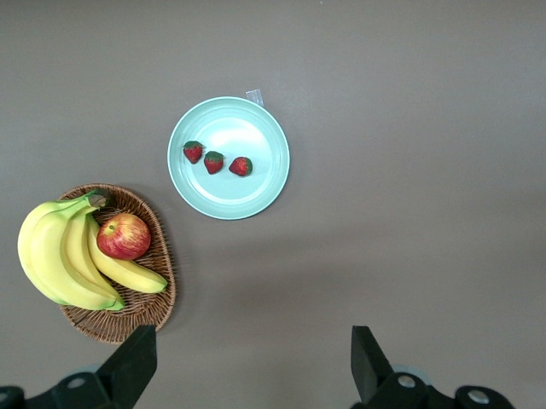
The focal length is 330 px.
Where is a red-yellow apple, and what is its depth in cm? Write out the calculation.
Location: (123, 237)
Edge pixels: (107, 255), (142, 220)
Size in pixels = sqrt((142 - 107)**2 + (255 - 220)**2) = 49 px
Actual size ~ 7.4 cm
Distance from the camera = focal length * actual size / size in pixels = 330 * 7.4 / 49 = 49.8 cm
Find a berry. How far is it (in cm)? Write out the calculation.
Location: (214, 160)
Edge pixels: (213, 151), (213, 173)
Size in pixels = 173 - 151 = 22 px
Actual size ~ 3.6 cm
Distance from the camera = focal length * actual size / size in pixels = 330 * 3.6 / 22 = 54.0 cm
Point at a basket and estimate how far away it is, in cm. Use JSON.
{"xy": [154, 311], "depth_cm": 57.5}
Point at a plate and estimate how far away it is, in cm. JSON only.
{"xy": [256, 200], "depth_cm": 55.8}
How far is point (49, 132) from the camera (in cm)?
55.5
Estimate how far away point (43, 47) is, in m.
0.538
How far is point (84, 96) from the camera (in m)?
0.548
